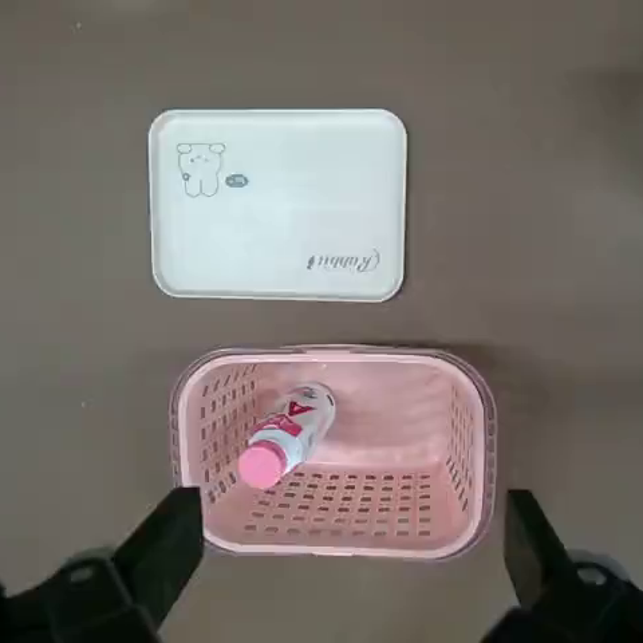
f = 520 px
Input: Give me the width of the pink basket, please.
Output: 0.200 metres
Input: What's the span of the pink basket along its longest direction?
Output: 0.300 metres
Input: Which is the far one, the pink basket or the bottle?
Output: the pink basket
